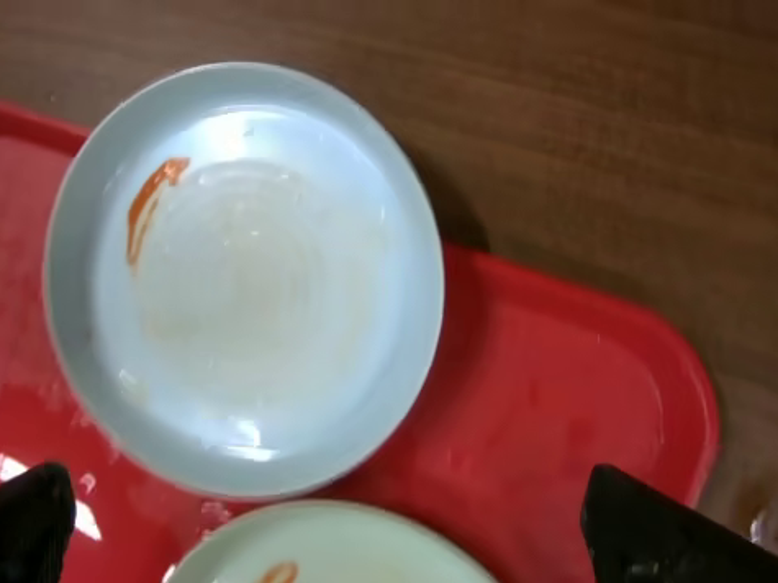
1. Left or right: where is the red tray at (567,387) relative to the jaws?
right
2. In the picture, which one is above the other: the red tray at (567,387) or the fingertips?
The red tray at (567,387)
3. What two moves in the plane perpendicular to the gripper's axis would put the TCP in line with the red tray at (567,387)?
99 millimetres right, 56 millimetres down
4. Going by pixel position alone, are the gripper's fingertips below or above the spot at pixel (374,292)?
Below
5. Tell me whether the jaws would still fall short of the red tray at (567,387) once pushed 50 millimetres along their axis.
Yes
